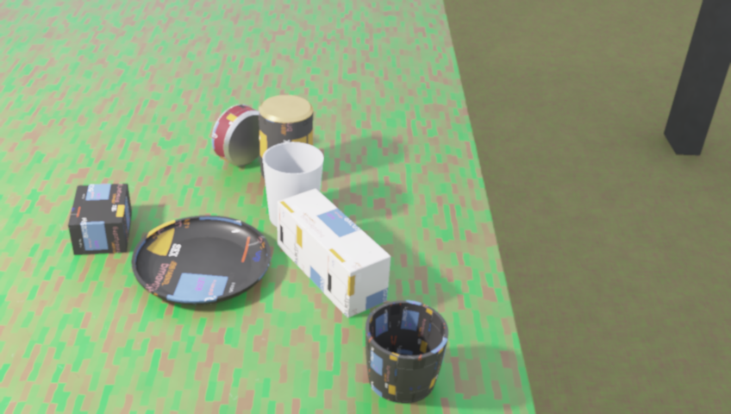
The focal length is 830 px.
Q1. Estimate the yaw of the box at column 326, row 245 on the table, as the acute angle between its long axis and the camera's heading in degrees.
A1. ~37°

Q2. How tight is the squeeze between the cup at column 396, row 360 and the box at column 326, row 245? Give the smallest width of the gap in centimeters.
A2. ~6.4 centimetres

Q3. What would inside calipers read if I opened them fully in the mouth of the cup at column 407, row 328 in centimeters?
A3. ~7.8 centimetres

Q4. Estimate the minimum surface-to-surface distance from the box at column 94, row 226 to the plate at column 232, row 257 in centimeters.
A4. ~1.7 centimetres

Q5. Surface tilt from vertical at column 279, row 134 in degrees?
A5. ~0°

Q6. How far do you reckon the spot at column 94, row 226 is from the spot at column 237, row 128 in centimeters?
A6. ~25.3 centimetres

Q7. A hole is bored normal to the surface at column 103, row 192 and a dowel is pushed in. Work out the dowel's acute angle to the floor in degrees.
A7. ~90°

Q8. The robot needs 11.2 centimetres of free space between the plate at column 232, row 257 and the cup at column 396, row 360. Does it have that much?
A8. yes

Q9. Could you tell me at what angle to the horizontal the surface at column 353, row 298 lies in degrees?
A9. ~90°

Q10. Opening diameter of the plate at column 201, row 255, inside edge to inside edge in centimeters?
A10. ~15.7 centimetres

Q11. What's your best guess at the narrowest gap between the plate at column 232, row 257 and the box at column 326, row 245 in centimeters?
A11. ~1.8 centimetres

